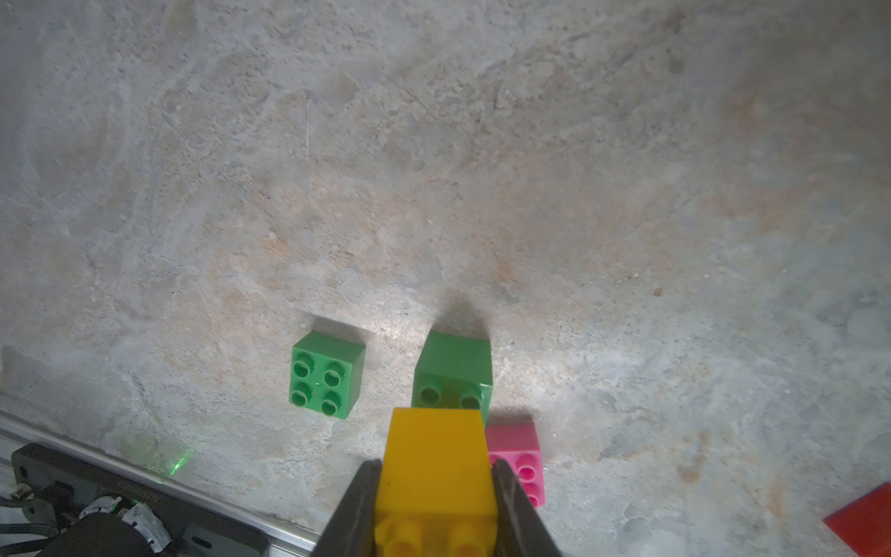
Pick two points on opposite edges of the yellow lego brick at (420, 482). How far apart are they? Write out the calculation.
Actual size ≈ 2.8 cm
Edge pixels: (380, 482), (492, 482)
Size in pixels = 492 − 380 = 112 px
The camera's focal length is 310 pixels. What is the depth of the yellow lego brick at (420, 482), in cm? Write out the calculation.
Distance from the camera = focal length × actual size / size in pixels = 310 × 2.8 / 112 = 7.8 cm
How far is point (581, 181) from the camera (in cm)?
13.4
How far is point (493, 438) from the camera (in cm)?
16.6
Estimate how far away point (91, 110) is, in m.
0.164
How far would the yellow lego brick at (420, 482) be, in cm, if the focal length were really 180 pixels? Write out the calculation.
Distance from the camera = focal length × actual size / size in pixels = 180 × 2.8 / 112 = 4.5 cm
